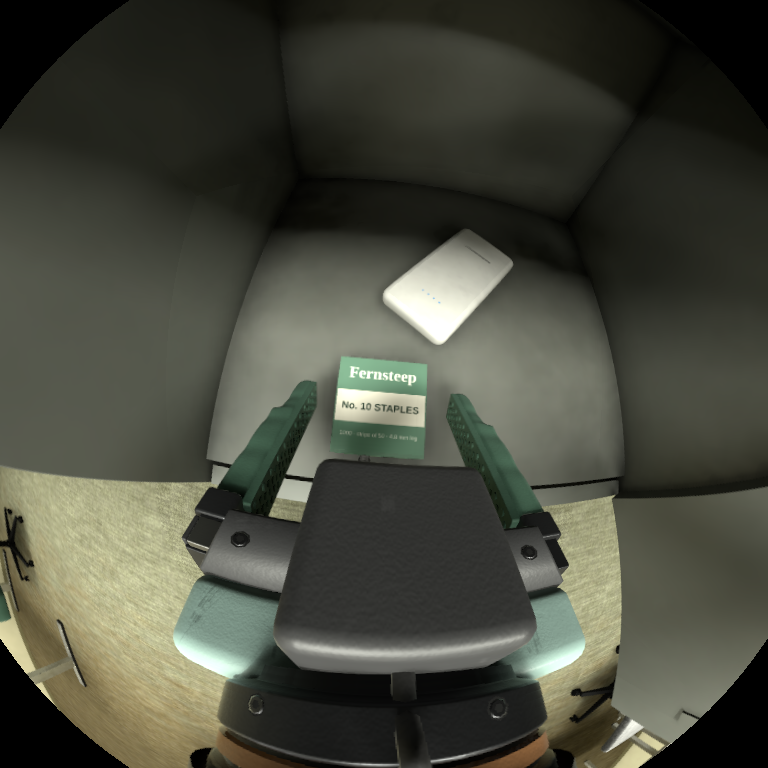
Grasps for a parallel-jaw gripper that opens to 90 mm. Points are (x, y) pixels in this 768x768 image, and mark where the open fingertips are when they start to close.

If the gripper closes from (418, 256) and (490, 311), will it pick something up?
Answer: Yes

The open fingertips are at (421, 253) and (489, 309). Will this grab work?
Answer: Yes

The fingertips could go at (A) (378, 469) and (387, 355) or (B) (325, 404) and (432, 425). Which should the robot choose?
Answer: B

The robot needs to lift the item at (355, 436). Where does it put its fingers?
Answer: [[322, 403], [437, 414]]

